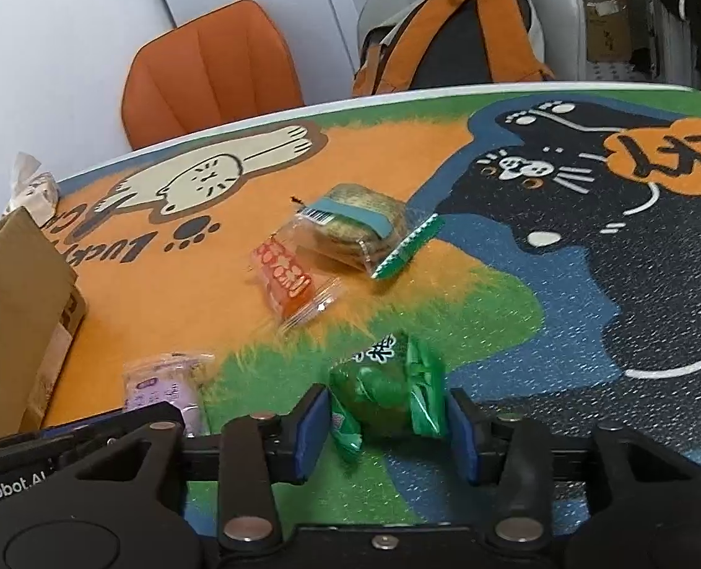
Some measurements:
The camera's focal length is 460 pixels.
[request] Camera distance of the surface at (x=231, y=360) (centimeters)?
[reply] The surface at (x=231, y=360) sits about 23.6 centimeters away.
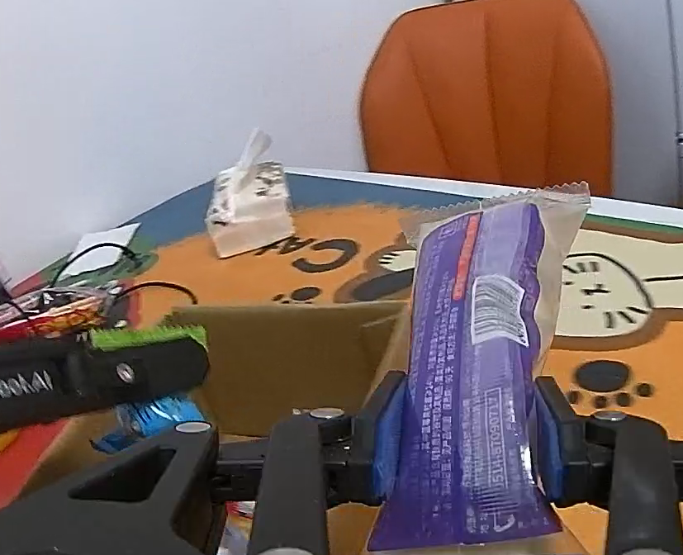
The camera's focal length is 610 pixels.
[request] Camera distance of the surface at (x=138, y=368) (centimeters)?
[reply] The surface at (x=138, y=368) sits about 17.1 centimeters away.
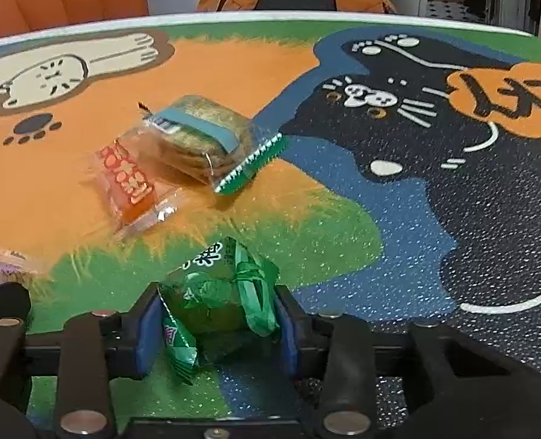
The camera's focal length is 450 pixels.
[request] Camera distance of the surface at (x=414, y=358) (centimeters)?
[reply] The surface at (x=414, y=358) sits about 8.6 centimeters away.
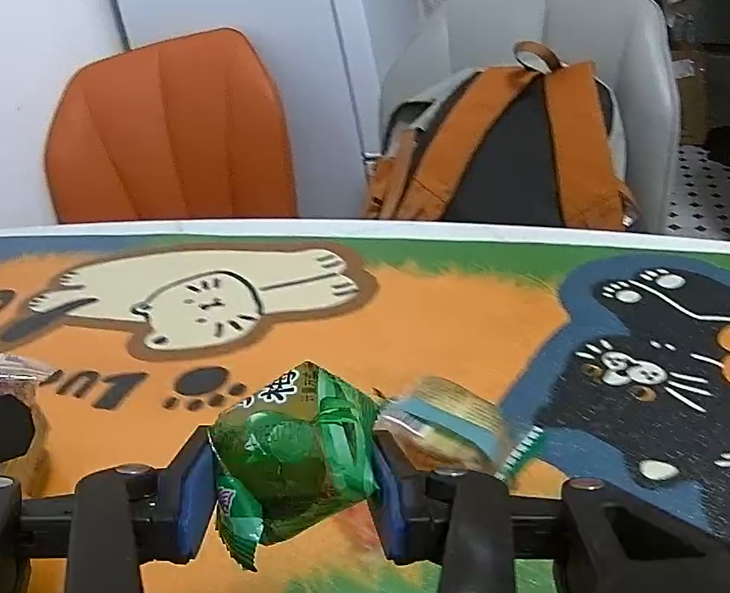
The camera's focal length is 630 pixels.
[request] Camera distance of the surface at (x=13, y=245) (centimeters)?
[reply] The surface at (x=13, y=245) sits about 69.8 centimeters away.
